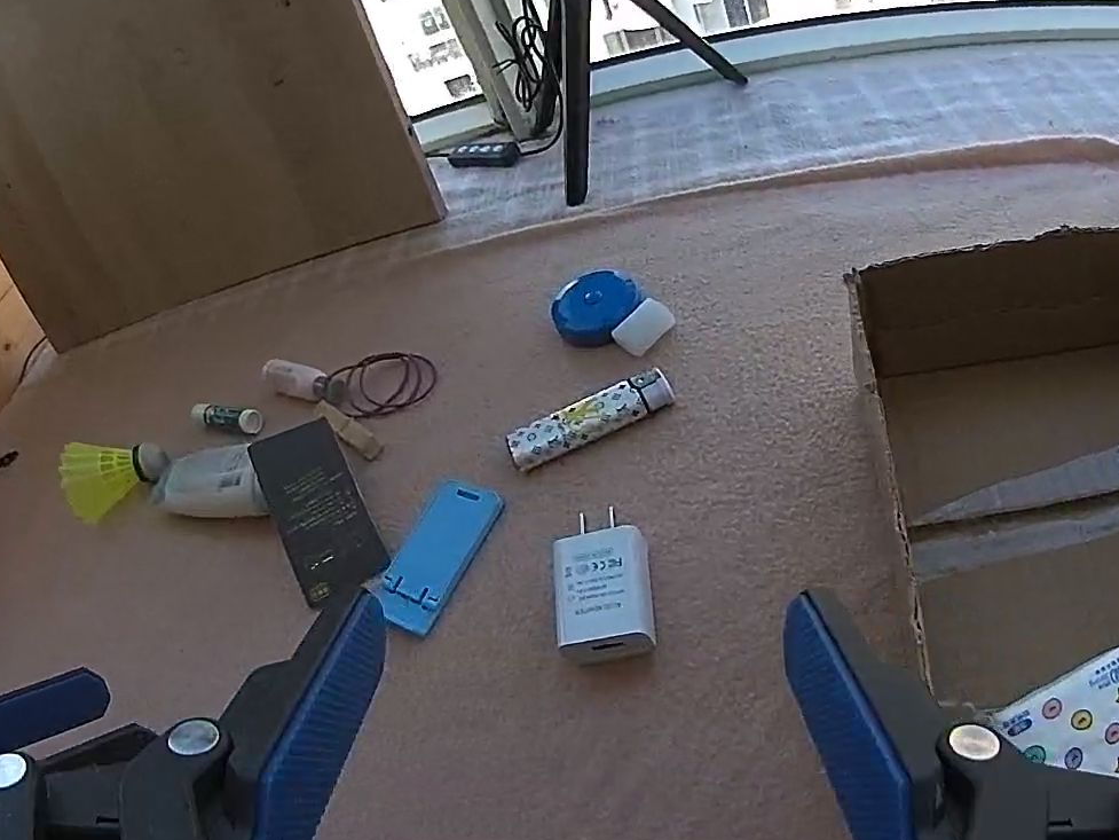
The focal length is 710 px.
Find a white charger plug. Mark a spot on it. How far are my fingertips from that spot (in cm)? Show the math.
Where the fingertips would meet: at (586, 608), depth: about 12.9 cm
White charger plug: at (599, 571), depth: about 26.3 cm
Forward = object depth - fingertip depth = 26.3 - 12.9 = 13.4 cm
Right of the fingertips: about 0.6 cm
Down from the fingertips: about 2.3 cm
Straight-line distance = sqrt(forward^2 + right^2 + down^2) = sqrt(13.4^2 + 0.6^2 + 2.3^2) = 13.6 cm
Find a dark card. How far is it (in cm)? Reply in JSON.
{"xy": [332, 546], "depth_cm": 33.3}
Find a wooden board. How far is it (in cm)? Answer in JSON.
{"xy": [166, 106], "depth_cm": 47.8}
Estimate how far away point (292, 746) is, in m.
0.074
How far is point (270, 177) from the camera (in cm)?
51.6
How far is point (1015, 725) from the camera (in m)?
0.165
